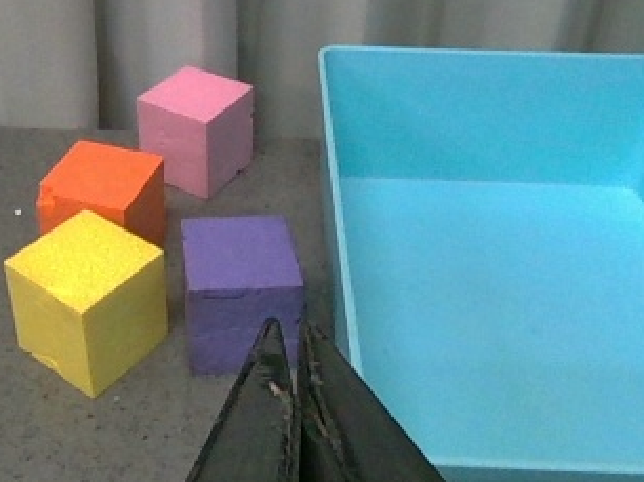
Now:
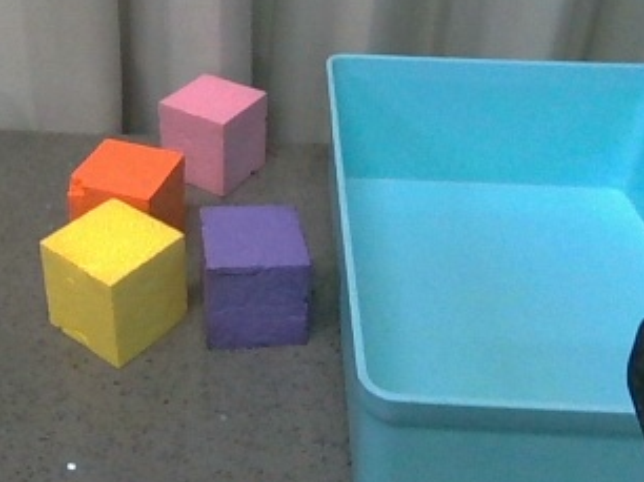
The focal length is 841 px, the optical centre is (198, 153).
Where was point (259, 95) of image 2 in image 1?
[246, 90]
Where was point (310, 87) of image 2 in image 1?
[299, 78]
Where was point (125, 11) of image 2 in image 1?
out of view
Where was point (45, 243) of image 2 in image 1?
[10, 262]
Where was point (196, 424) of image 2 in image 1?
[179, 463]
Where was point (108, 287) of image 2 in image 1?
[79, 314]
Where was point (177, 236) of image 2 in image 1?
[156, 254]
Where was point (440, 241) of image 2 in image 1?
[441, 247]
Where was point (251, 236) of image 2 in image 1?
[238, 252]
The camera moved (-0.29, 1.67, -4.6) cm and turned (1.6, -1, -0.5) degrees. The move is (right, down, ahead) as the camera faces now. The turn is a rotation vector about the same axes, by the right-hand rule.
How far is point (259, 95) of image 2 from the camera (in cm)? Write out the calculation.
Same point in image 1: (246, 90)
Lens distortion: small
With the camera's turn undone = (246, 90) rotated by (-1.6, 1, 0.5) degrees = (261, 114)
Shift in y = 114 − 95 = 19 px
Pixels from centre = 114 − 153 = -39 px
Depth = (focal length × move down − pixels from centre × move ahead) / shift = (841 × 1.67 − (-39) × (-4.6)) / 19 = (1404.47 − 179.4) / 19 = 1225.07 / 19 = 64.5 cm
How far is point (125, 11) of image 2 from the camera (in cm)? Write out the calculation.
Same point in image 1: out of view, so can't triangulate
Depth by eye ≈ 70.3 cm
